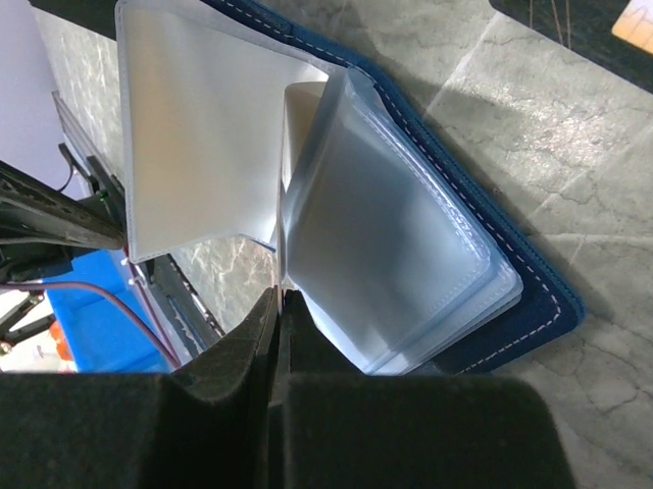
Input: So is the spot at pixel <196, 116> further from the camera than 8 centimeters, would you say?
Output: Yes
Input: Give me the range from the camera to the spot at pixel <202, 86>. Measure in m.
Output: 0.133 meters
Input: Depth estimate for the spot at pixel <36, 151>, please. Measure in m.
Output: 0.690 meters
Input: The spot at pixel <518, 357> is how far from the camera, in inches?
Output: 4.3 inches
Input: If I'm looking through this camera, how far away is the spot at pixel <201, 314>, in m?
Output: 0.377 meters
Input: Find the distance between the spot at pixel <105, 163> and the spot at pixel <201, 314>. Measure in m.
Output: 0.261 meters
